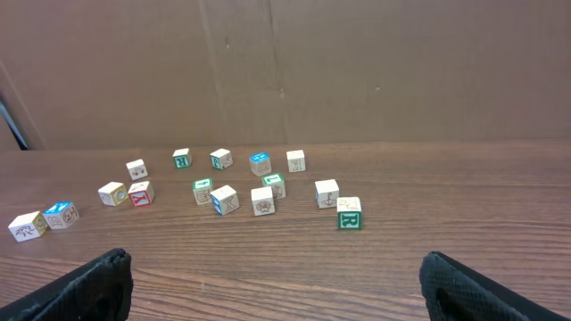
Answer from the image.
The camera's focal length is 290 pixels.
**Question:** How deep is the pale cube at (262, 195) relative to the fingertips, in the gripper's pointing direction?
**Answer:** 28.1 centimeters

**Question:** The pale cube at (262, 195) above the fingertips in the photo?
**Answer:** Yes

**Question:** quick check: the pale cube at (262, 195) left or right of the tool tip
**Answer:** Left

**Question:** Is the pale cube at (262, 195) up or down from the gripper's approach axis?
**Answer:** Down

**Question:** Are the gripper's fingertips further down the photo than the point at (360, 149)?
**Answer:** Yes

